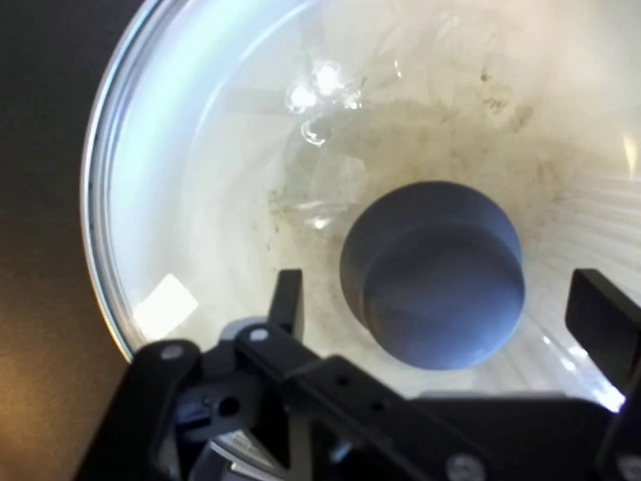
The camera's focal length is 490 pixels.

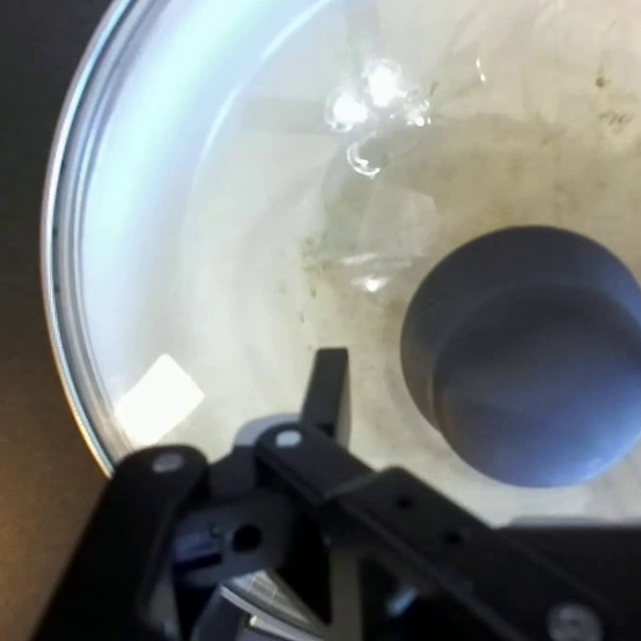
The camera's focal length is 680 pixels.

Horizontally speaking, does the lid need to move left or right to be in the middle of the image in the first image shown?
left
